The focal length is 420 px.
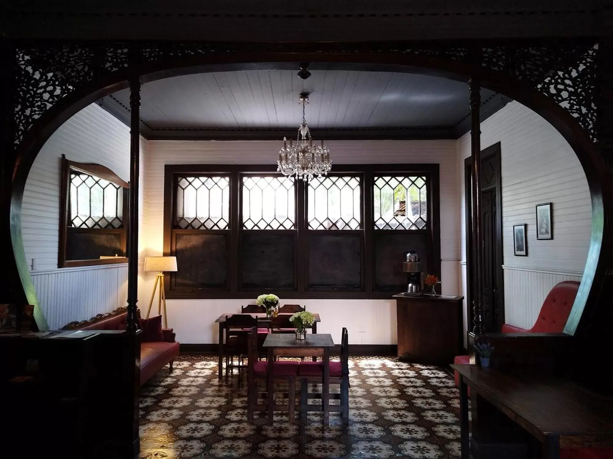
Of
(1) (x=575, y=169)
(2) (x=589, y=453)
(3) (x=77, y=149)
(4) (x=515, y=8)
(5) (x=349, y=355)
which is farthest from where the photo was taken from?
(5) (x=349, y=355)

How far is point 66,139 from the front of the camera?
491 cm

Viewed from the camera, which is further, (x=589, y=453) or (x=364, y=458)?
(x=364, y=458)

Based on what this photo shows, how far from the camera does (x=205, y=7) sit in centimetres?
346

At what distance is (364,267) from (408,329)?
1.29 m

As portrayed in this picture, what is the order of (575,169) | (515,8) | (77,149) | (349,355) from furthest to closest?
(349,355) → (77,149) → (575,169) → (515,8)

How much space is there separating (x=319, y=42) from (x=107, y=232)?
3.90 metres

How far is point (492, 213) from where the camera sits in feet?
20.1

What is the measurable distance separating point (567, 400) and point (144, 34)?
408 centimetres

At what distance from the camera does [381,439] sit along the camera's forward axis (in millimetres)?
3854

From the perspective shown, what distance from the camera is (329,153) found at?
18.6ft

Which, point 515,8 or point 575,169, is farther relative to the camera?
point 575,169

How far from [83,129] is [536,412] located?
5.53m

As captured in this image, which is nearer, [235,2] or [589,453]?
[589,453]

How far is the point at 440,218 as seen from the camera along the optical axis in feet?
24.0

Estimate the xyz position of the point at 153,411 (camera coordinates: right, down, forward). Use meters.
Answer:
(-1.65, 1.97, 4.53)

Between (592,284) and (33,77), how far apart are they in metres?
4.81

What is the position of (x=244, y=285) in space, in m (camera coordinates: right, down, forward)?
(-1.09, 0.99, 7.33)

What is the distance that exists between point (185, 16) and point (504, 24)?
2.62 metres

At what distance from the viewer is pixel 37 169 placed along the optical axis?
439 centimetres

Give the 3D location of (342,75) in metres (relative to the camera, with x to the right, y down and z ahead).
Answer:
(0.44, -1.87, 5.07)

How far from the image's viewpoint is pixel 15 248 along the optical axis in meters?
3.31

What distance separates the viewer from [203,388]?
17.4 ft
